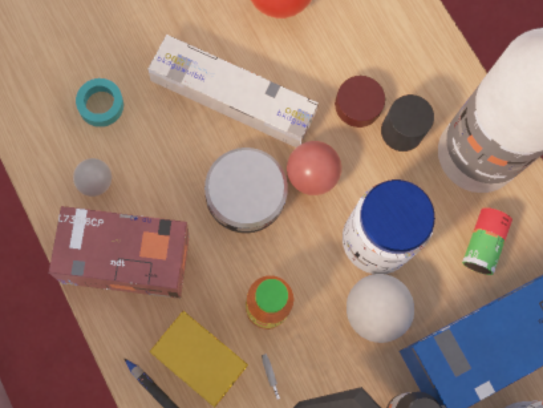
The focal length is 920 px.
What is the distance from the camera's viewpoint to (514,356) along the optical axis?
0.883 meters

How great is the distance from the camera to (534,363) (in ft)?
2.895

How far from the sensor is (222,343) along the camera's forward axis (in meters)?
0.897

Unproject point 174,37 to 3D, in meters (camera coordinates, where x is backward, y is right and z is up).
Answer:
(-1.012, -0.108, 0.184)

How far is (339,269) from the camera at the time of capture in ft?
3.164

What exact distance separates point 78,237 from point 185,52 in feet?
0.755

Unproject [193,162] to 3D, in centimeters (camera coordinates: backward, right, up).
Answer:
(-98.1, -8.4, 4.4)

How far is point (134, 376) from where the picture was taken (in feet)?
3.022

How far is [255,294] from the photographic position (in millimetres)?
867

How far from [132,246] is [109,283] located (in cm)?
4.7

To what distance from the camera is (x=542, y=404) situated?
865 millimetres

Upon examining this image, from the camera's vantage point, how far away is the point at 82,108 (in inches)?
38.14
